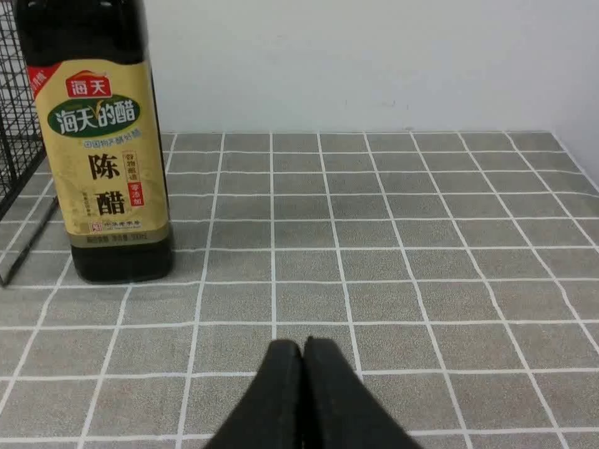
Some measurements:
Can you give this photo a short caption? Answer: Bottle of vinegar on a gray tiled surface
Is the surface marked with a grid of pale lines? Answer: Yes, it is.
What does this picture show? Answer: A dark bottle with a yellowish label in Chinese stands at the left of a gray gridded surface, with a pale wall behind it, part of a black mesh object at the left edge and black gripper fingers at the bottom.
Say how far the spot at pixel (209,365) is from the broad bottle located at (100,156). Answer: 138 millimeters
